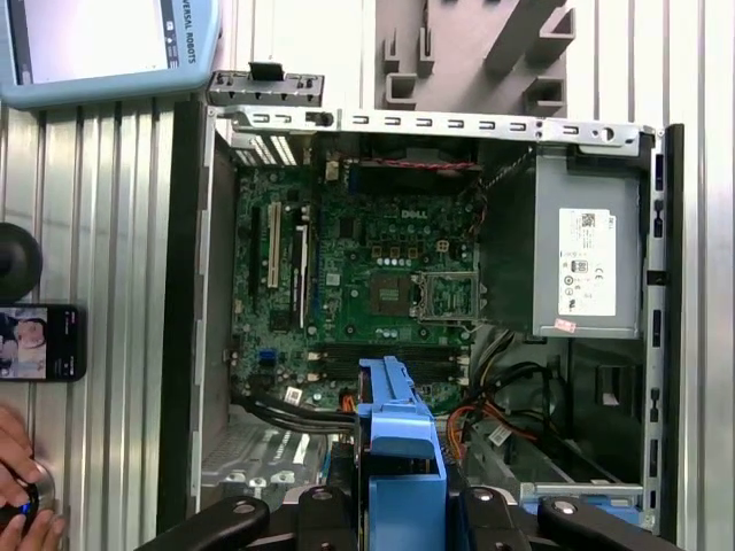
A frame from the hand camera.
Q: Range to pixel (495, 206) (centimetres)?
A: The depth is 42.7 centimetres.
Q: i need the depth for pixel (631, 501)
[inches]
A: Pixel (631, 501) sits about 12.7 inches away.
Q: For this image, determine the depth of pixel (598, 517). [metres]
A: Somewhere near 0.101 metres.
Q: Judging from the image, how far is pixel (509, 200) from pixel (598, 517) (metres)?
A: They're about 0.321 metres apart.
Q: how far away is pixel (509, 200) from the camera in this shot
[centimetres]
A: It's roughly 39.0 centimetres from the lens.
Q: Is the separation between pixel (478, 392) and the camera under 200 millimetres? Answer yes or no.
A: no
